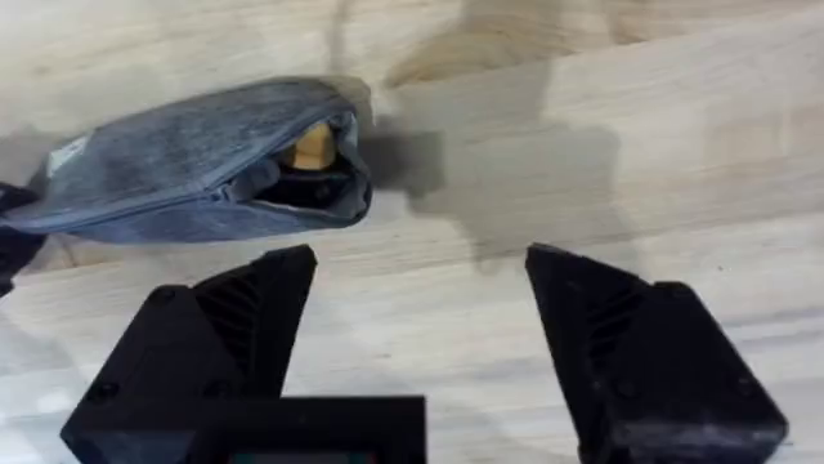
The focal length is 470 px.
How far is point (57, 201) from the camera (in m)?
0.273
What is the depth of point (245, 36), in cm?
31.1
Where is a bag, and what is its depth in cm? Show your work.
Location: (187, 173)
Edges: (43, 186), (355, 147)
Size in pixels = √((355 - 43)² + (186 - 147)²) = 314 px
Real size ≈ 19.4 cm
Depth = focal length · real size / size in pixels = 470 · 19.4 / 314 = 29.0 cm
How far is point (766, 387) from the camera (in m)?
0.389
